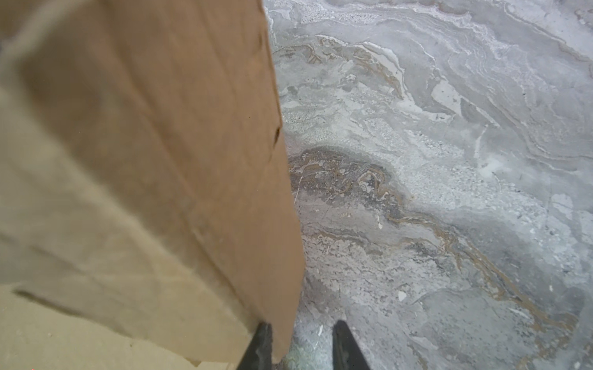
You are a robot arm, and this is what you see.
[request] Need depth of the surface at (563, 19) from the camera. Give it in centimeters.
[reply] 22.8 centimeters.
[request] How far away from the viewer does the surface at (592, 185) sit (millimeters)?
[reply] 172 millimeters.
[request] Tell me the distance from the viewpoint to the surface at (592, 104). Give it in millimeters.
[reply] 193 millimeters.
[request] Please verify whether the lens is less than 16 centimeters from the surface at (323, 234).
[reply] Nope.
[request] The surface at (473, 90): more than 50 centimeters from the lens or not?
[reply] Nope.
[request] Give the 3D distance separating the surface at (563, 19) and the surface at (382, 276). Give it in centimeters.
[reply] 26.8 centimeters.
